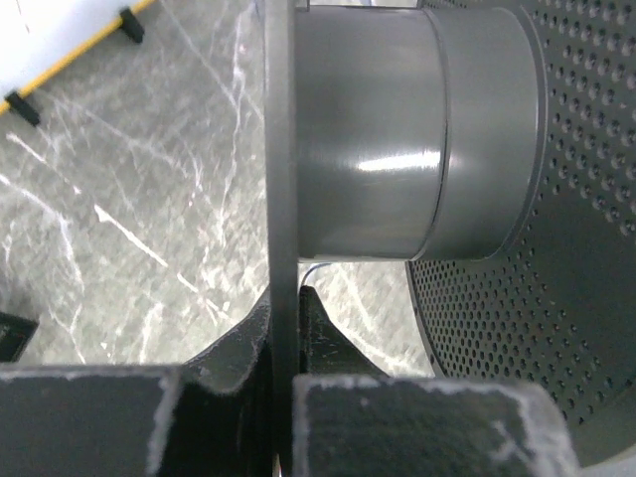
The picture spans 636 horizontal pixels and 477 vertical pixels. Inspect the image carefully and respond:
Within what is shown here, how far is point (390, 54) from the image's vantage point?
102 millimetres

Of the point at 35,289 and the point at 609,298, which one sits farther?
the point at 35,289

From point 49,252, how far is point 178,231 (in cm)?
12.9

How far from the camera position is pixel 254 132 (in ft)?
1.71

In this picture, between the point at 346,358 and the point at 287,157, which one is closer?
the point at 287,157

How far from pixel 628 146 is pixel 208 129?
477mm

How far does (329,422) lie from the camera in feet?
0.10

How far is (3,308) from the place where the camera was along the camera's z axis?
1.353 feet

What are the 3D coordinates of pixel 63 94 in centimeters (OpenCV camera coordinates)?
(-27.9, -15.7, 46.3)

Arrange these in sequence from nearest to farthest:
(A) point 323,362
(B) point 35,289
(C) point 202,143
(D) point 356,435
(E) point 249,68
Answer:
1. (D) point 356,435
2. (A) point 323,362
3. (B) point 35,289
4. (C) point 202,143
5. (E) point 249,68

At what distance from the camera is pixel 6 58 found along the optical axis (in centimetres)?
40.6

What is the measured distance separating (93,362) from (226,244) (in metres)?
0.18

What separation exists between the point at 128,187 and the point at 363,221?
1.382 ft

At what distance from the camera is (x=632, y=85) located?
81 mm

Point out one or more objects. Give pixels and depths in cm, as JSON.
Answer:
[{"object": "smooth hub", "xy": [390, 149], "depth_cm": 10.3}, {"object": "thin flange", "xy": [282, 179], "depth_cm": 6.1}]

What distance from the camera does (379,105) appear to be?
0.331 ft

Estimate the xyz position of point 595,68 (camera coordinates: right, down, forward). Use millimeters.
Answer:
(57, -35, 88)

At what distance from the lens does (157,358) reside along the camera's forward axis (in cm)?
44.5
